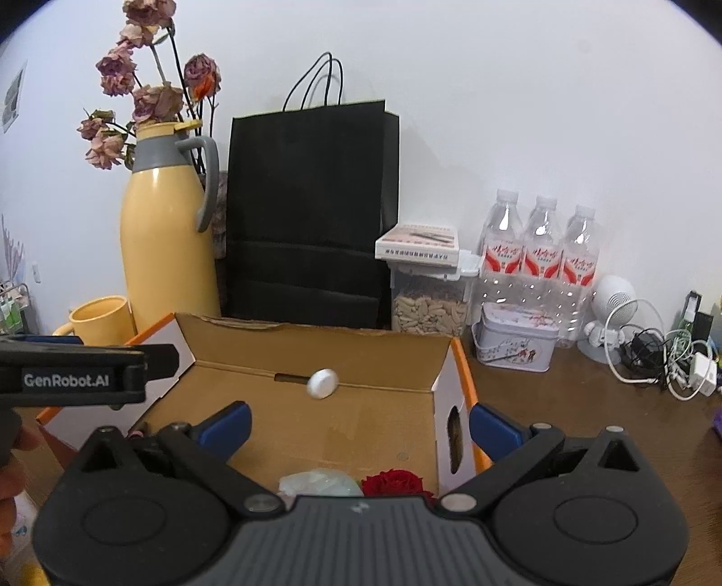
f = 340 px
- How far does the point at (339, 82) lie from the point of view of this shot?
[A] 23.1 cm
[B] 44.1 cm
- B
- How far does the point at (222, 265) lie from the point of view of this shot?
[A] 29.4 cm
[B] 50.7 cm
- B
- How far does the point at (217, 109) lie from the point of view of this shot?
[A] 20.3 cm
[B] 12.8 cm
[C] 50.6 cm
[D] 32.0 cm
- C
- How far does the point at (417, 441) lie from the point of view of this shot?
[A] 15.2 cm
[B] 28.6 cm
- B
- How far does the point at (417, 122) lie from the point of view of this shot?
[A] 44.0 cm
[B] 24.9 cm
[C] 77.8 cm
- A
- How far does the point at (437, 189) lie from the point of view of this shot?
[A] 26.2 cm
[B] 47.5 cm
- B
